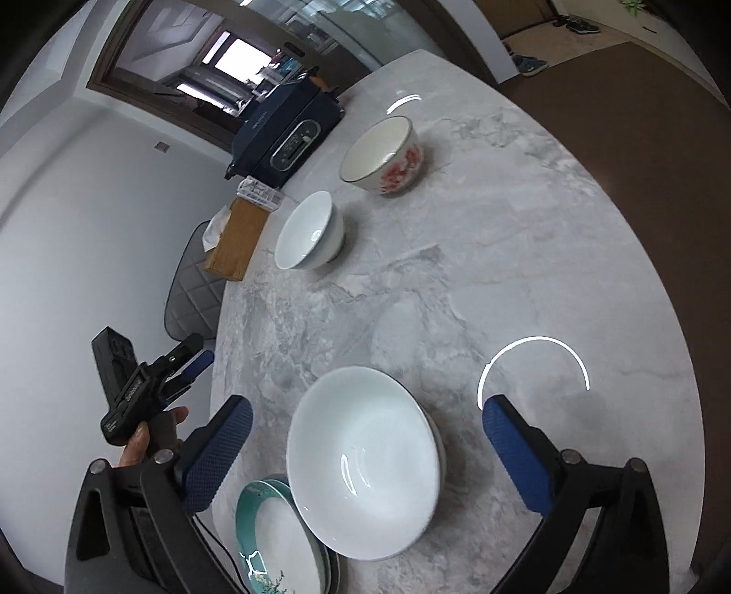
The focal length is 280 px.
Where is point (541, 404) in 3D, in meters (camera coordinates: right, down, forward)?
(0.122, 0.060, 0.161)

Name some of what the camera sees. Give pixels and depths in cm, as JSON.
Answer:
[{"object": "grey marble table", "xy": [503, 256], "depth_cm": 21.4}, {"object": "wide white ceramic bowl", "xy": [363, 462], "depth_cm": 24.5}]

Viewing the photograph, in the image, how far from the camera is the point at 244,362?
1.610 ft

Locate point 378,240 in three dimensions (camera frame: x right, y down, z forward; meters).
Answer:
(0.015, -0.093, 0.330)

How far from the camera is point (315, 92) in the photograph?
49.6 cm

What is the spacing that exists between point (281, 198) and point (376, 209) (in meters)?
0.376

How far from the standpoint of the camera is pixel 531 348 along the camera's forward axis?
17.8 centimetres

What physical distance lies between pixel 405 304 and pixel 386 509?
0.195 m

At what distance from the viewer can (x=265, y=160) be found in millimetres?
577

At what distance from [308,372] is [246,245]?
0.448 m

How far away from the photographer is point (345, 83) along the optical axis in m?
1.267

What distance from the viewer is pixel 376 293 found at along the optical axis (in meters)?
0.305

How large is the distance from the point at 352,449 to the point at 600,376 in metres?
0.225

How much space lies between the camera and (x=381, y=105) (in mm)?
468

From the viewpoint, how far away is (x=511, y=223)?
21.6 cm

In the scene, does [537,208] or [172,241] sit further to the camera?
[172,241]

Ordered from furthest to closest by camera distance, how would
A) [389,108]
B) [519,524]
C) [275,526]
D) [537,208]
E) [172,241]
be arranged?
[172,241] → [389,108] → [275,526] → [537,208] → [519,524]

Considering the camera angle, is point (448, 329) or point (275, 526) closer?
point (448, 329)
